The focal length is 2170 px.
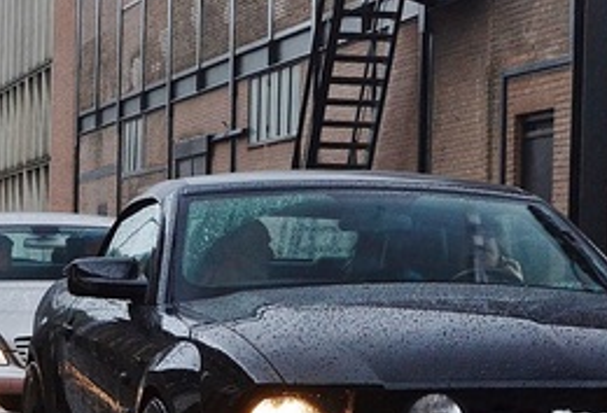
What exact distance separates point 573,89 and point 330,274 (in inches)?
671

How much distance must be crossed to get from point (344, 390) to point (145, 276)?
71.0 inches

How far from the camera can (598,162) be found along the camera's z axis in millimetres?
23428

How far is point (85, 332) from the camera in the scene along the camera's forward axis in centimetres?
796

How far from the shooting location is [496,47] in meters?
26.3

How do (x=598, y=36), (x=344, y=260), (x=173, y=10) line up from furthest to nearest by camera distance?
(x=173, y=10) → (x=598, y=36) → (x=344, y=260)

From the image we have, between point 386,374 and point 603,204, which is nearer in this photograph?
point 386,374

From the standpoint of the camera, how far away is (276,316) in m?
6.29

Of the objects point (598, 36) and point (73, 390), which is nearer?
point (73, 390)

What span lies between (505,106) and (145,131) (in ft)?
67.3

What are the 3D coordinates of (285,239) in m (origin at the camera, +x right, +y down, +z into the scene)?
(-0.06, 0.11, 7.12)

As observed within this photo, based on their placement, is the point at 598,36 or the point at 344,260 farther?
the point at 598,36

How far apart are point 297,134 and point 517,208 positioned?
23029mm

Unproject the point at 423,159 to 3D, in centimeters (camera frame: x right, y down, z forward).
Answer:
(159, -62, 2877)

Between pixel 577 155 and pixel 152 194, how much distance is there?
52.2ft

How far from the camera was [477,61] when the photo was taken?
27.0 metres

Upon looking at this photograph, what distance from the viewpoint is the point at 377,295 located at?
21.5 ft

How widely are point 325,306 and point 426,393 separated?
780 mm

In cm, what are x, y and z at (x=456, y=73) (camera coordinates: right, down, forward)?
(196, -170, 2778)

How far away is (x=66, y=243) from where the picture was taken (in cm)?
1400

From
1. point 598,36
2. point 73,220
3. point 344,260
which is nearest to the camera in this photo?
point 344,260

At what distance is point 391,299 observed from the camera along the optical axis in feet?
21.1

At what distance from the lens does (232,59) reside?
37.9m
